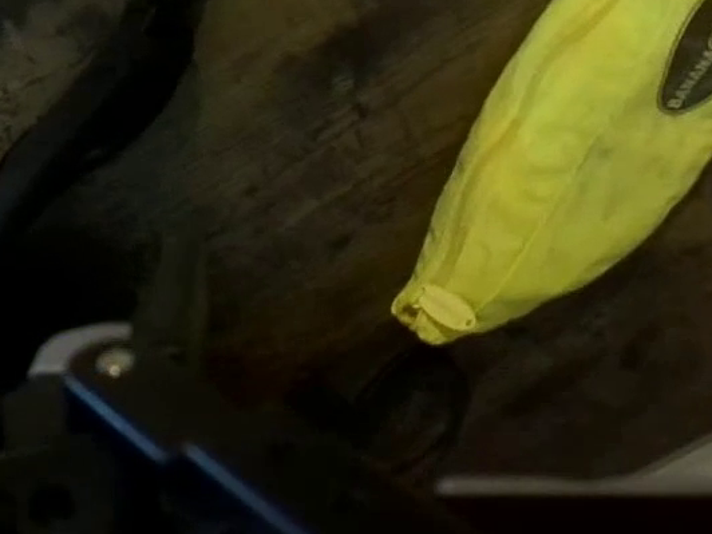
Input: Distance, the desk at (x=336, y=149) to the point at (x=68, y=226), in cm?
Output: About 12.1 cm
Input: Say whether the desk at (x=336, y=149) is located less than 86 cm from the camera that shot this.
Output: Yes
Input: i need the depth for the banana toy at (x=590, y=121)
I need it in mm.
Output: About 371 mm
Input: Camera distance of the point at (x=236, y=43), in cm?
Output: About 39.9 cm
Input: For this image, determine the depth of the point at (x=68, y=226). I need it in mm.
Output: About 419 mm
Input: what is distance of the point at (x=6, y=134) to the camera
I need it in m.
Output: About 0.402 m
